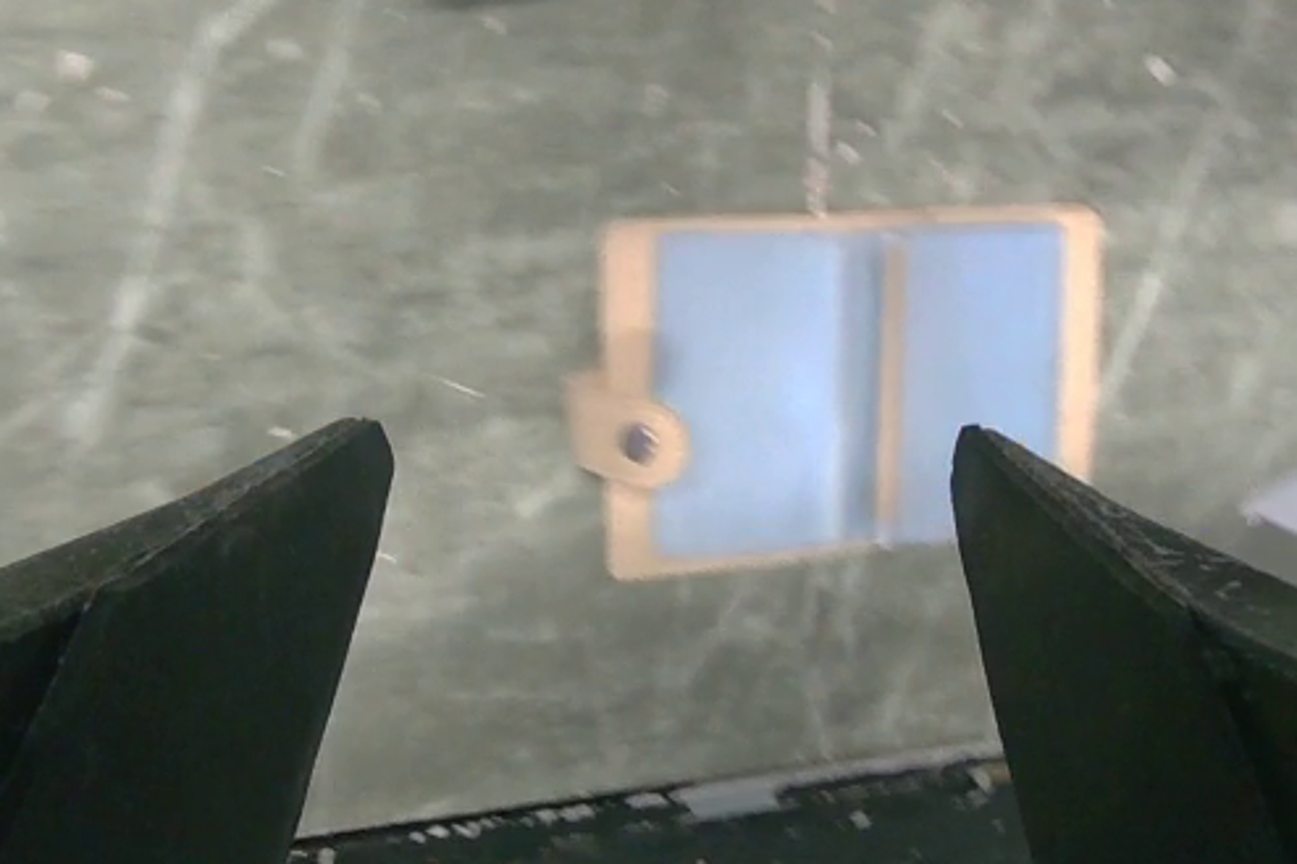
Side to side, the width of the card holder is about 10.3 centimetres.
